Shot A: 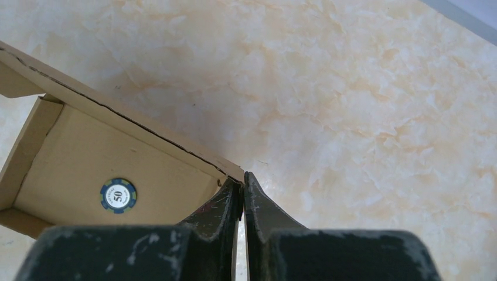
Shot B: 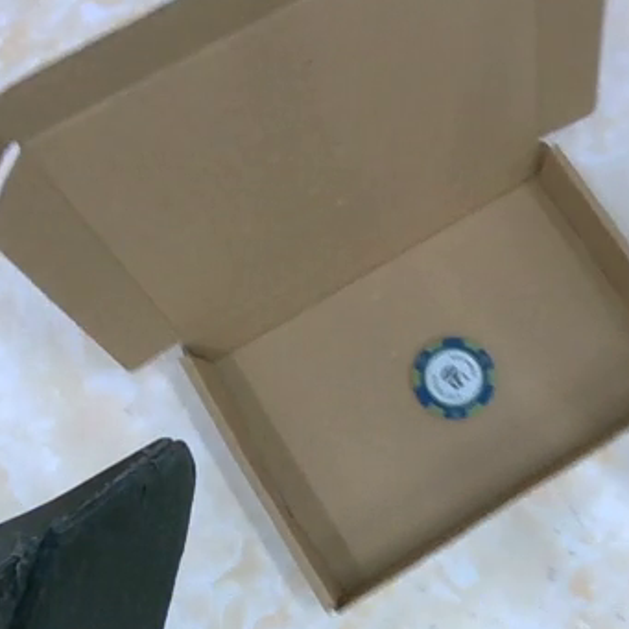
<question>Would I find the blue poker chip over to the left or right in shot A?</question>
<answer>left</answer>
